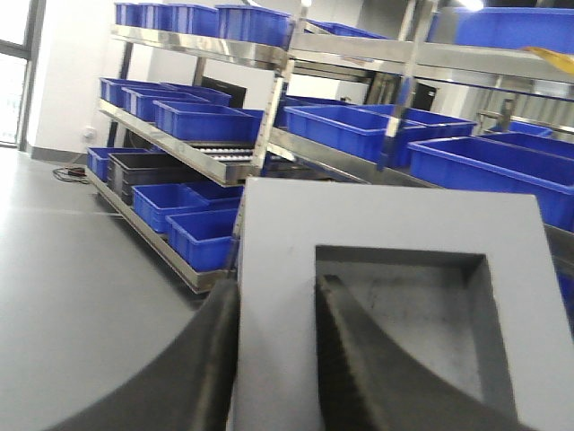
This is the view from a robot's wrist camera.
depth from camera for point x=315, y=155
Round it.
6ft.

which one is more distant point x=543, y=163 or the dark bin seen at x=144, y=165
The dark bin seen at x=144, y=165.

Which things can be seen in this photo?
The photo shows metal shelves, plastic bins, a grey floor, a white wall, dark gripper fingers and a pale frame-like object in front.

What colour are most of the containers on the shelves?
Most of the containers on the shelves are blue.

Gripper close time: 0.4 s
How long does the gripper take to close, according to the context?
The gripper close time is 0.4 s.

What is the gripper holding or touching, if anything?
a pale grey, frame-like object

